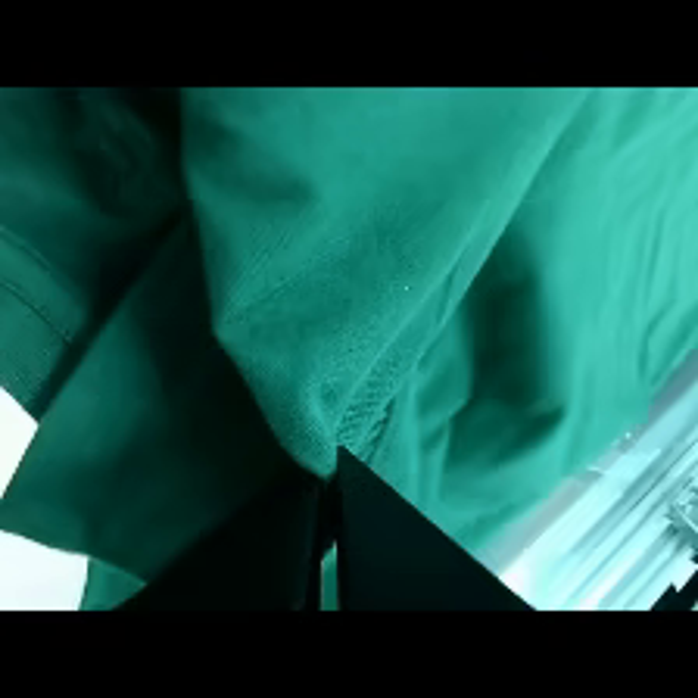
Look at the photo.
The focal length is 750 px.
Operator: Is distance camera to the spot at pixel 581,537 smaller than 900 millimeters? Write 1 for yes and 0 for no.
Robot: 1
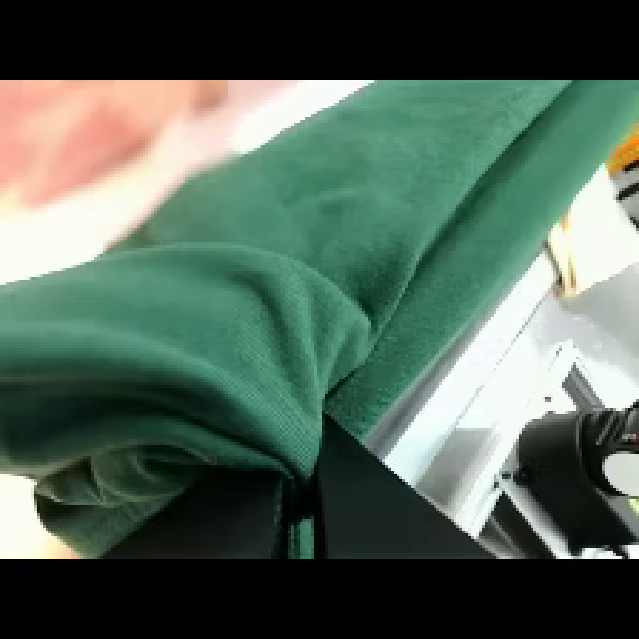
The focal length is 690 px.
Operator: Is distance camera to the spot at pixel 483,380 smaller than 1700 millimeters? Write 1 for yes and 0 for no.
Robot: 1
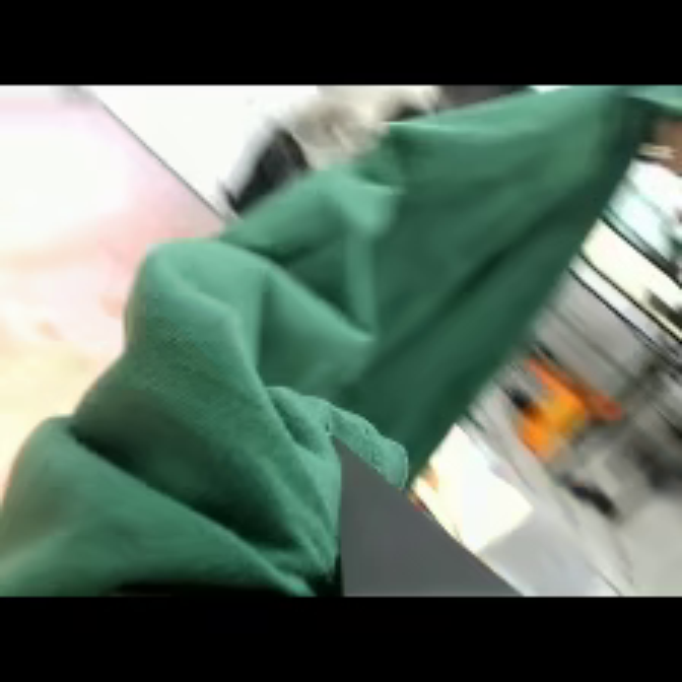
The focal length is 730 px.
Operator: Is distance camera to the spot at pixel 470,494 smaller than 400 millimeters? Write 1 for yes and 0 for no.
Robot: 0
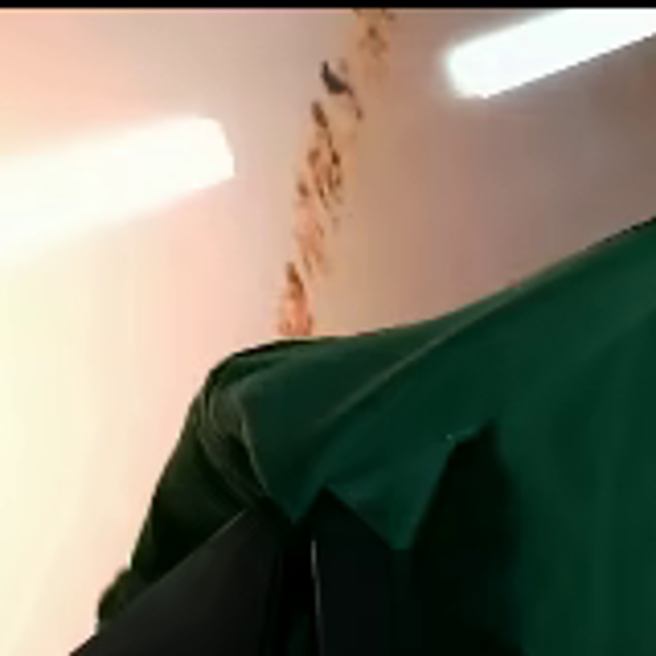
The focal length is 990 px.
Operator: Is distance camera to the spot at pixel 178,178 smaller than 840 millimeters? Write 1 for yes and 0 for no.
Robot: 1
